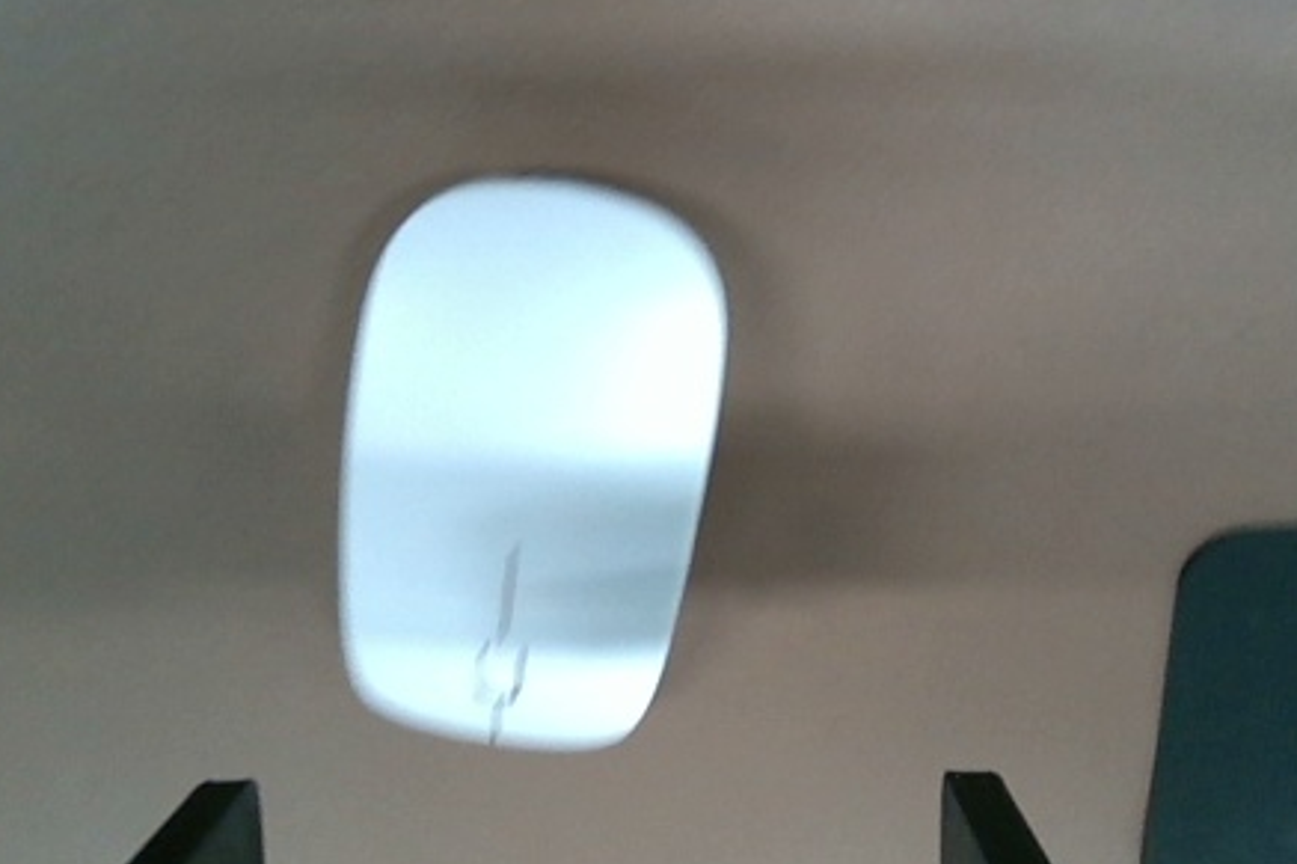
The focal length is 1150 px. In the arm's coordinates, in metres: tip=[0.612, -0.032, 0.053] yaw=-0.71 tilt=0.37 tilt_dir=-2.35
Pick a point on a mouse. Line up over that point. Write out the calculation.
Mouse: pixel (535, 381)
Going straight down, the gripper lands at: (629, 586)
Error right in the picture ≈ -0.014 m
Error up in the picture ≈ 0.039 m
Picture right, in the arm's axes = (cos(yaw), sin(yaw)) = (cos(-0.71), sin(-0.71)) = (0.758, -0.652)
Picture up, in the arm's axes = (-sin(yaw), cos(yaw)) = (0.652, 0.758)
Move = error right × picture right + error up × picture up = -0.014 × (0.758, -0.652) + 0.039 × (0.652, 0.758) = (0.015, 0.039) m
Target = tip + move = (0.612, -0.032) + (0.015, 0.039) = (0.627, 0.007) m
Distance to move = √(0.015² + 0.039²) = 0.042 m
Lined up before moving (within 0.02 m)? 0.042 ≥ 0.02, so no
